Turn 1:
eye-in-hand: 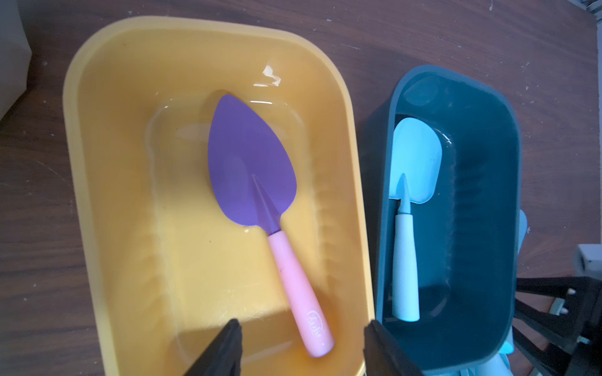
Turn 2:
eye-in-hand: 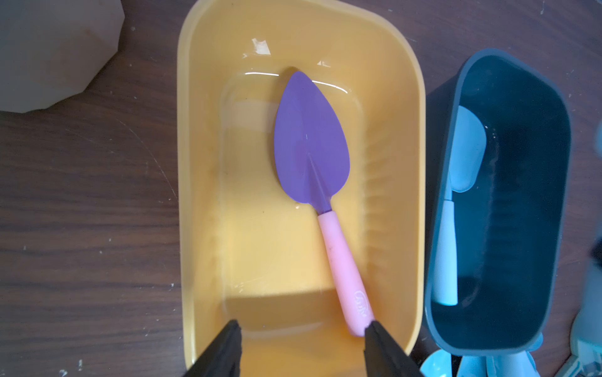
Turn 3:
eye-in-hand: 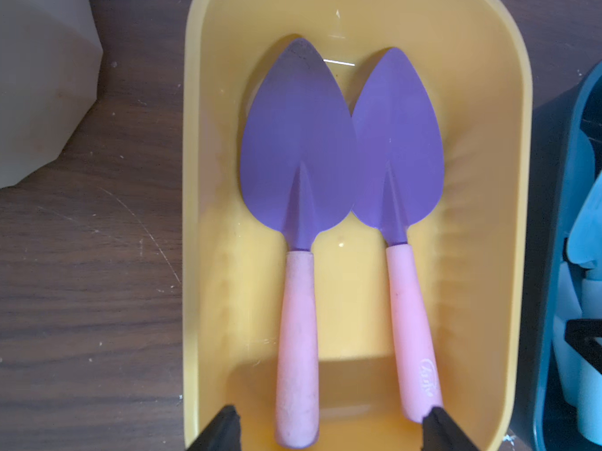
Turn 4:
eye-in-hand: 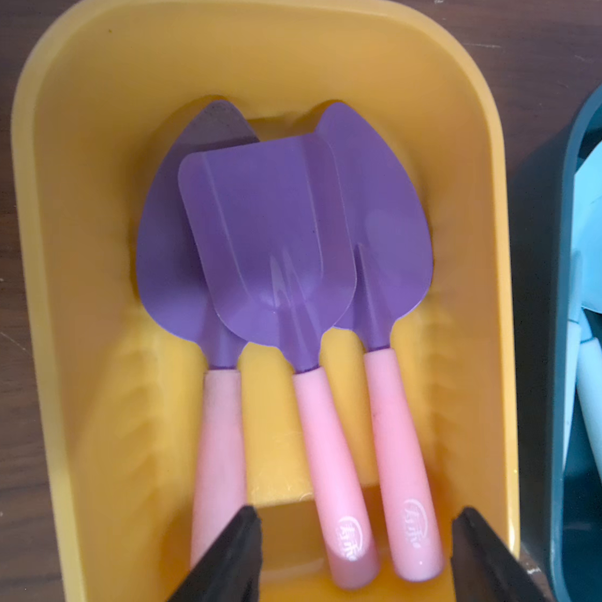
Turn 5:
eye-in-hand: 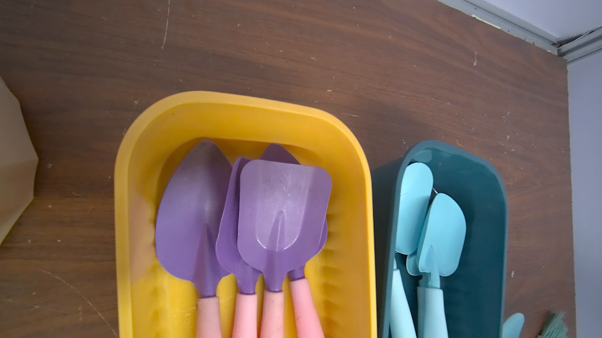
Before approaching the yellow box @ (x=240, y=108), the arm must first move 27 mm left and 72 mm up.
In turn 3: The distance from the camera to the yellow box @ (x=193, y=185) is 119 mm.
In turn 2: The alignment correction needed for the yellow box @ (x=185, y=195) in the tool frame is 62 mm left and 37 mm up.
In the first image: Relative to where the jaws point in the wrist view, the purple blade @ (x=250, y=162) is 30 mm up.
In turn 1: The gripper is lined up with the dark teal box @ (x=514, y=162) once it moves 218 mm right and 21 mm up.
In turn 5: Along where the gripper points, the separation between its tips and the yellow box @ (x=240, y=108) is 92 mm.
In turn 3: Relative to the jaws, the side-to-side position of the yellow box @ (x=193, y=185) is 54 mm left.
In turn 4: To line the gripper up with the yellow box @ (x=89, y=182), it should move 98 mm left and 63 mm up.
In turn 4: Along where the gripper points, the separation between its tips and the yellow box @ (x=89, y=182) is 75 mm.
